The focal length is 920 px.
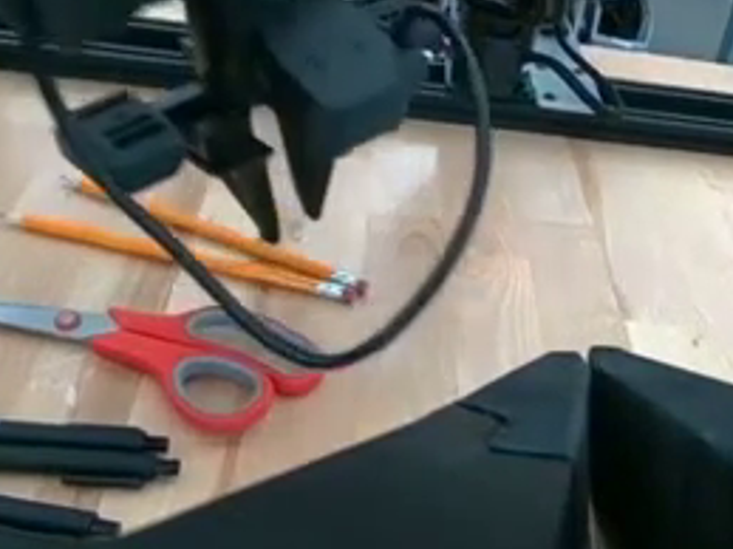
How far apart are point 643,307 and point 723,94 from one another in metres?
0.302

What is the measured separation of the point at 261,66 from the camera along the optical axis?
1.278ft

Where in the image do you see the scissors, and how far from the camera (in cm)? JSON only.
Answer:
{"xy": [137, 332], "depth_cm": 43.6}

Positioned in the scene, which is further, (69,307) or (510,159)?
(510,159)

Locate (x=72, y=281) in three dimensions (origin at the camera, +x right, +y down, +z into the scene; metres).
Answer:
(-0.142, 0.003, 0.473)

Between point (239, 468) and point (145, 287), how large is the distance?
0.414 ft

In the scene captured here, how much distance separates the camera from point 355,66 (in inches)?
14.57

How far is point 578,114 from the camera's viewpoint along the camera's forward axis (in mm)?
651

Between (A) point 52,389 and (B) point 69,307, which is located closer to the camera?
(A) point 52,389

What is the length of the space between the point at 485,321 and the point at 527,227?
100 millimetres

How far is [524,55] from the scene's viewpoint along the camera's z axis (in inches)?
24.73

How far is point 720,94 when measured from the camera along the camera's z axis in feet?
2.333

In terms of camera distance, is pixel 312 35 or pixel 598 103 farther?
pixel 598 103

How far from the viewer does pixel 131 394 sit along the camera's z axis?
415 millimetres

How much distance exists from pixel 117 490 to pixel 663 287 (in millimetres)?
313

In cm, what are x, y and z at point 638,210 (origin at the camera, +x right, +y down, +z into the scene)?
(17.9, -4.2, 58.3)

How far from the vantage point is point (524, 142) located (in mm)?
643

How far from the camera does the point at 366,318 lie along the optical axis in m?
0.472
